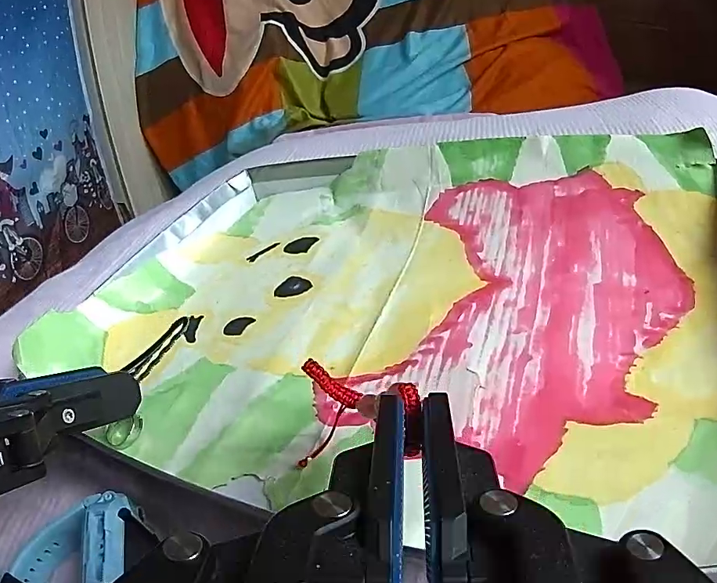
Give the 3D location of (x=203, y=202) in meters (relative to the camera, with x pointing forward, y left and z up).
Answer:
(0.344, 0.117, 0.066)

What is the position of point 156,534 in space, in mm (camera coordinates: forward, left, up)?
(151, 77, -89)

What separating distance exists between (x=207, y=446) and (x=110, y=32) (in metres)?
1.349

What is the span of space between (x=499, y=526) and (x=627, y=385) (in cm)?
12.3

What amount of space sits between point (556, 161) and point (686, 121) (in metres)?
0.145

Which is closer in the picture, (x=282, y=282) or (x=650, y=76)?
(x=282, y=282)

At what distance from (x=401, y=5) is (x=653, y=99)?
3.338 feet

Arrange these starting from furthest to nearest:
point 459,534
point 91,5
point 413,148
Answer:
point 91,5 → point 413,148 → point 459,534

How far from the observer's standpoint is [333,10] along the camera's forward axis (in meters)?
1.200

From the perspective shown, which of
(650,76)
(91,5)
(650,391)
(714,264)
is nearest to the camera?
(650,391)

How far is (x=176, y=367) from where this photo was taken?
9.41 inches

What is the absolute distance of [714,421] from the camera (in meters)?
0.134

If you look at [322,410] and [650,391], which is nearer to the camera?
[650,391]

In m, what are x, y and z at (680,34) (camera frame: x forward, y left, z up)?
(1.075, -0.969, 0.795)

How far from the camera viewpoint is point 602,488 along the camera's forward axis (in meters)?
0.132

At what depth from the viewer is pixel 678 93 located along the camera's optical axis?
342 millimetres

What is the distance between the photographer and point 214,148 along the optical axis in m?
1.225

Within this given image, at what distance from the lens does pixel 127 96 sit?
3.931ft

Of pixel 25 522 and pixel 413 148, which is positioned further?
pixel 413 148

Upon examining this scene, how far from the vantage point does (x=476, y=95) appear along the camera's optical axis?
1.029 meters

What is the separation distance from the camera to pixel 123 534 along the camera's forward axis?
0.446ft

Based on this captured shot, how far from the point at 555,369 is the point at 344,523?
0.132m

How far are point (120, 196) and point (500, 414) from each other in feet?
4.408
